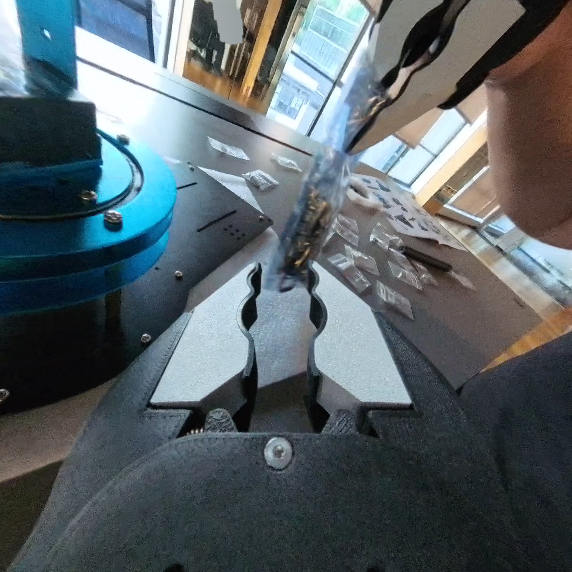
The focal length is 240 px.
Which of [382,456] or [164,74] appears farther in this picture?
[164,74]

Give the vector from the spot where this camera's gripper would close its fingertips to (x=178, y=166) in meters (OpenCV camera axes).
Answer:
(-0.122, -0.122, 0.122)

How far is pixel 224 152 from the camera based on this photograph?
1.258 ft

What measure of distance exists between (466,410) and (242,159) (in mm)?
454

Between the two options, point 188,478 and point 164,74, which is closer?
point 188,478

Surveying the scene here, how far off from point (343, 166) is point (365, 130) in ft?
0.10

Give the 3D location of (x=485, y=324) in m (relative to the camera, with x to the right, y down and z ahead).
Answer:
(0.370, 0.071, 0.445)

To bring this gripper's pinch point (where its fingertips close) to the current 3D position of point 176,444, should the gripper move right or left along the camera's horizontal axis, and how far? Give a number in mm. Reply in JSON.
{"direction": "left", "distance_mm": 23}

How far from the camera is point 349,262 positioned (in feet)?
1.11

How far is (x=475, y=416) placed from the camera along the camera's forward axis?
9.34 inches

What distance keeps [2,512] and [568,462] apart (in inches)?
12.09

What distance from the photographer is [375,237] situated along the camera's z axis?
458 mm

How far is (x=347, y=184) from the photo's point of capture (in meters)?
0.16

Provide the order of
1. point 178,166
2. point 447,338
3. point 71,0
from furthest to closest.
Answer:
point 447,338 → point 178,166 → point 71,0

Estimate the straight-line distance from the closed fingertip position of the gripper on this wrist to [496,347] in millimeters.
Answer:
445

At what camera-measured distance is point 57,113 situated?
0.09 m

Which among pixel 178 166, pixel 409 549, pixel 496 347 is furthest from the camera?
pixel 496 347

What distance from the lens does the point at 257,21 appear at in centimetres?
268.9

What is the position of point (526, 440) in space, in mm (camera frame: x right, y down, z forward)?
(191, 123, 191)

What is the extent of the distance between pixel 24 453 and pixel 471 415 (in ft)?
1.09

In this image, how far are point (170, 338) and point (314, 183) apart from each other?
116 millimetres

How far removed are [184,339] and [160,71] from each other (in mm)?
657

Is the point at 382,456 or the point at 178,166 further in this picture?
the point at 178,166

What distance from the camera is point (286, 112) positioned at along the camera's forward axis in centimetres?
363.7

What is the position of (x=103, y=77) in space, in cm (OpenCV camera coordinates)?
(-26.5, -30.3, 35.0)

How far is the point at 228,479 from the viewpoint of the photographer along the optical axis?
0.152 feet

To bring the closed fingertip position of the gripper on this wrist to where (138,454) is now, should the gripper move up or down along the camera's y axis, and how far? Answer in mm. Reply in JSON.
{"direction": "down", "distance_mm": 52}
